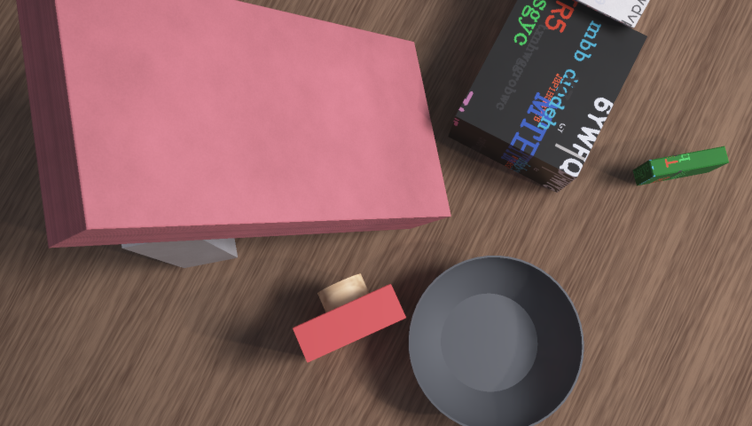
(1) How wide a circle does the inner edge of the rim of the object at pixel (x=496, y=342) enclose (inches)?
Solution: 4.2 inches
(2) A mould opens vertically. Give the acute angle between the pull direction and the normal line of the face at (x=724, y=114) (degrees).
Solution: 0°
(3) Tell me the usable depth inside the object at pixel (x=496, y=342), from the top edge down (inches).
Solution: 1.2 inches
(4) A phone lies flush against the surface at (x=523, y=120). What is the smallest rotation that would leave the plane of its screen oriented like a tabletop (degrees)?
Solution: 0°
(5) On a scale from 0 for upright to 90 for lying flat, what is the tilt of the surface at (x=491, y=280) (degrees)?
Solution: 43°
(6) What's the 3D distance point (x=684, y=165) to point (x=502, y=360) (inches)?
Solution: 6.8 inches
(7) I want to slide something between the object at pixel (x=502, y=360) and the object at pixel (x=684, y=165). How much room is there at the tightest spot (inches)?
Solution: 3.7 inches
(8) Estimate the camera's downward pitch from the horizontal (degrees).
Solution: 81°
